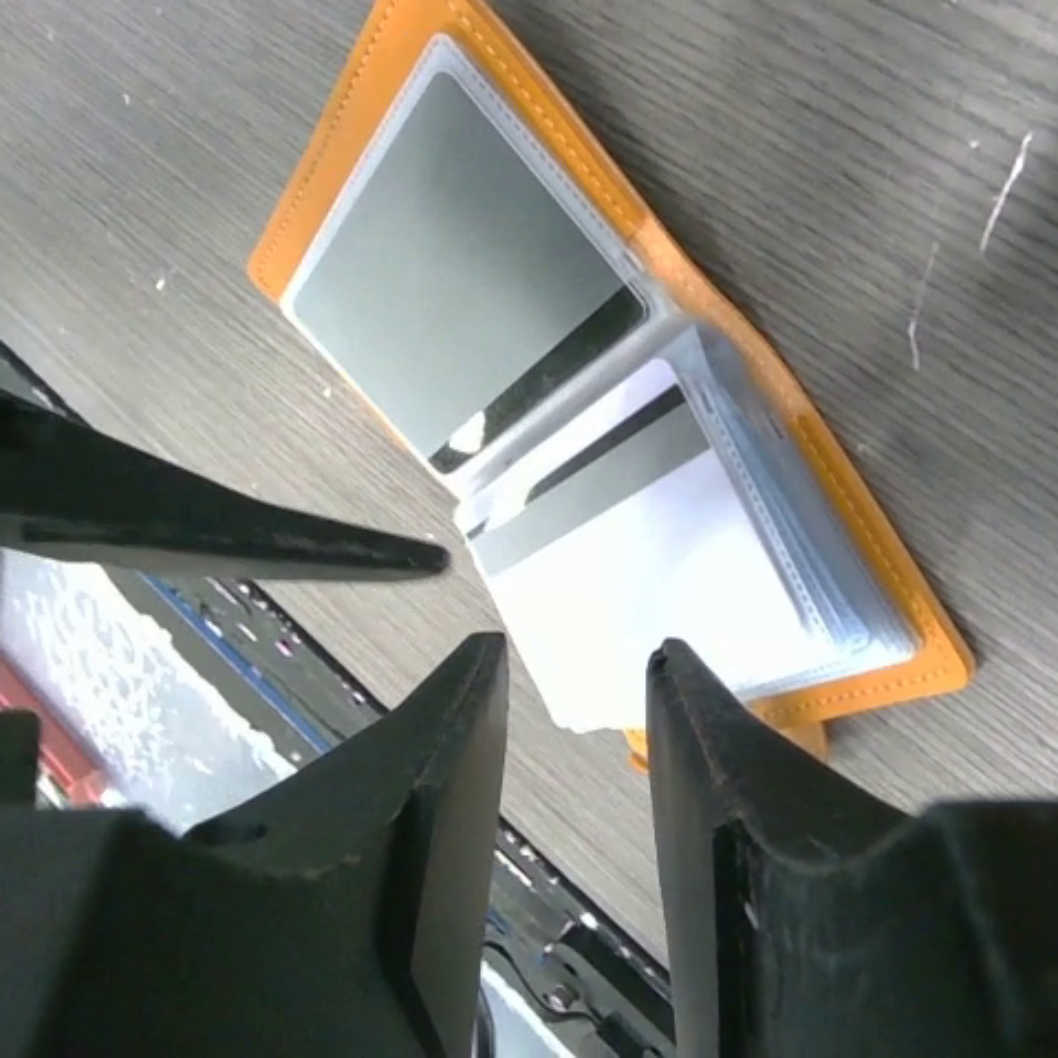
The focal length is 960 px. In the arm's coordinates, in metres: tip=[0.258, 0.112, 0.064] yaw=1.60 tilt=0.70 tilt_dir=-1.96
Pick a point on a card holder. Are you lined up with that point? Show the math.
Card holder: pixel (468, 263)
Where the gripper would land if lowered vertically: (701, 544)
Error right in the picture ≈ -0.057 m
Error up in the picture ≈ 0.040 m
Picture right, in the arm's axes = (cos(yaw), sin(yaw)) = (cos(1.60), sin(1.60)) = (-0.029, 1.000)
Picture up, in the arm's axes = (-sin(yaw), cos(yaw)) = (-1.000, -0.029)
Move = error right * picture right + error up * picture up = -0.057 * (-0.029, 1.000) + 0.040 * (-1.000, -0.029) = (-0.038, -0.058) m
Target = tip + move = (0.258, 0.112) + (-0.038, -0.058) = (0.220, 0.054) m
Distance to move = sqrt((-0.038)^2 + (-0.058)^2) = 0.069 m
Lined up (within 0.02 m)? 0.069 >= 0.02, so no
